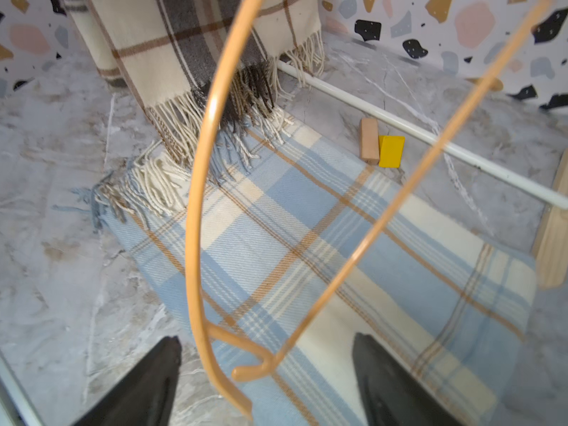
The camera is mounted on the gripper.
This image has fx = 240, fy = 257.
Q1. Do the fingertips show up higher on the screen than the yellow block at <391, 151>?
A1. No.

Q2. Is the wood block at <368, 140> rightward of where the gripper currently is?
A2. yes

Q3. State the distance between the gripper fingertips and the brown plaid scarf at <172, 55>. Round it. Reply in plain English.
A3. Distance from the fingertips to the brown plaid scarf at <172, 55>: 38 centimetres.

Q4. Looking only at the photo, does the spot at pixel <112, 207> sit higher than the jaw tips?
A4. Yes.

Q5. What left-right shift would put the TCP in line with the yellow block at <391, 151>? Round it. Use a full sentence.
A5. The lateral move that lines the hand up with the yellow block at <391, 151> is 17 centimetres to the right.

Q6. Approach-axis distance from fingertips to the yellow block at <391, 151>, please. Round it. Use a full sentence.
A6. Counting only the direction the gripper points, the yellow block at <391, 151> is ahead of the jaw tips by 28 centimetres.

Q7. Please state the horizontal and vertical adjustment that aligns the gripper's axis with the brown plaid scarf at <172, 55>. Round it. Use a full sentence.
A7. To line the gripper up with the brown plaid scarf at <172, 55> in its own frame, it should move 14 centimetres to the left and 12 centimetres up.

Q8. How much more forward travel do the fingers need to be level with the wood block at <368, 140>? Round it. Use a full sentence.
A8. To be level with the wood block at <368, 140>, the gripper must still advance 30 centimetres.

